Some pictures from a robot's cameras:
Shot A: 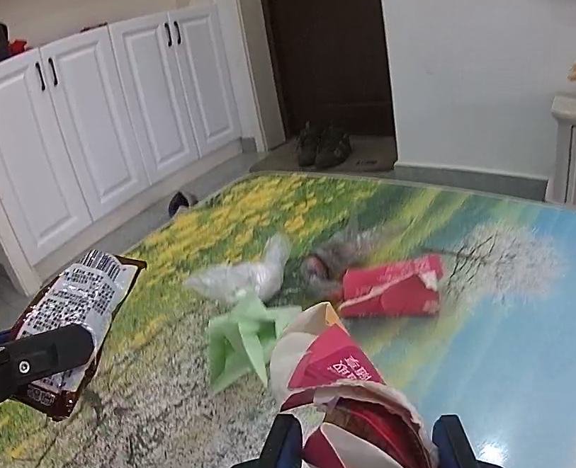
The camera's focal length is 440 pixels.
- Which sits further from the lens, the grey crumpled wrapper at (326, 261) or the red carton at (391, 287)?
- The grey crumpled wrapper.
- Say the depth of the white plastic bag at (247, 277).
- ~32.4 centimeters.
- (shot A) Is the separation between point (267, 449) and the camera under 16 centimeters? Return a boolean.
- True
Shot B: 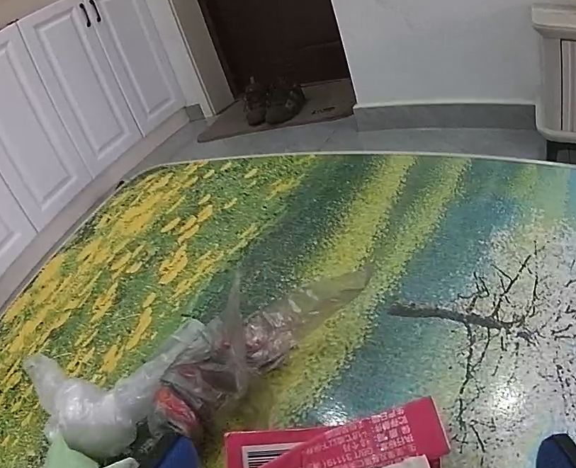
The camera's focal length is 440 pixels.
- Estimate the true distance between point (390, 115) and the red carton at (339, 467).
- ~140.9 centimeters.
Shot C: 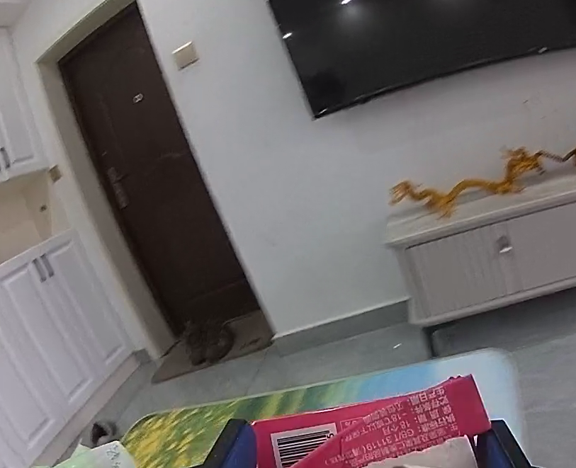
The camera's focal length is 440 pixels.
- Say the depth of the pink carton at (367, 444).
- ~9.8 centimeters.
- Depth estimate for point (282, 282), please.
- ~169.2 centimeters.
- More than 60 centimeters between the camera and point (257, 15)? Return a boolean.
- True
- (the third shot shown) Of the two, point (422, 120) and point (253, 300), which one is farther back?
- Point (253, 300).
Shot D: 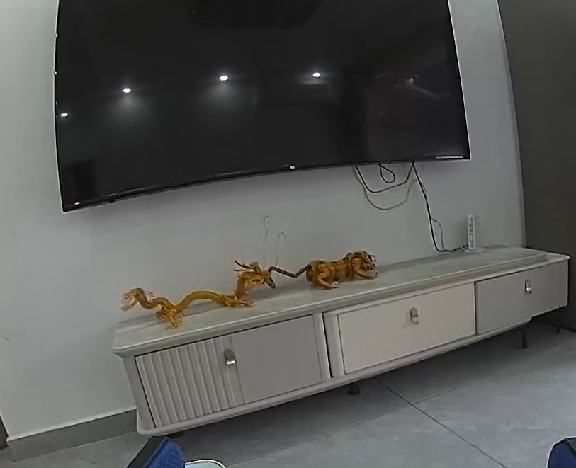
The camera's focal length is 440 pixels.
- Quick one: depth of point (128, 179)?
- ~134.2 centimeters.
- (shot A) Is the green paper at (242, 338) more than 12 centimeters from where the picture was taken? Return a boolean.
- True
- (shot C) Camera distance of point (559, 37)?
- ~111.7 centimeters.
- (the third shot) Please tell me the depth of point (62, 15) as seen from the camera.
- ~203.6 centimeters.
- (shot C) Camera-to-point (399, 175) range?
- ~144.6 centimeters.
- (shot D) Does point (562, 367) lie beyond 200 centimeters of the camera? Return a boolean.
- False
